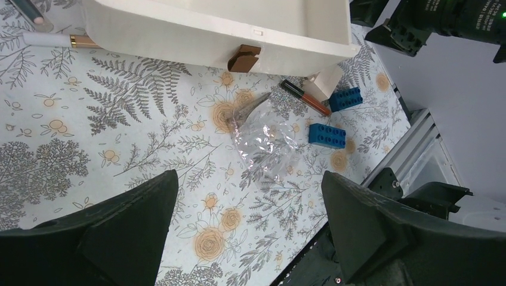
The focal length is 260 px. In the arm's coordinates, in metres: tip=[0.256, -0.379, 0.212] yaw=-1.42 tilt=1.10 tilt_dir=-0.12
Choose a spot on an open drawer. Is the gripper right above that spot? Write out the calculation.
Open drawer: at (209, 36)
Spot straight below the gripper: (176, 182)
Gap right in the picture ≈ -0.009 m, after correcting for the viewing angle (in raw pixels, the point is right of the landing spot)
Gap up in the picture ≈ 0.119 m
Picture right, in the arm's axes = (cos(yaw), sin(yaw)) = (cos(-1.42), sin(-1.42)) = (0.150, -0.989)
Picture up, in the arm's axes = (-sin(yaw), cos(yaw)) = (0.989, 0.150)
Move = gap right × picture right + gap up × picture up = -0.009 × (0.150, -0.989) + 0.119 × (0.989, 0.150) = (0.116, 0.027) m
Target = tip + move = (0.256, -0.379) + (0.116, 0.027) = (0.372, -0.352) m
Length of the move = √(0.116² + 0.027²) = 0.119 m
Lined up (within 0.02 m)? 0.119 ≥ 0.02, so no
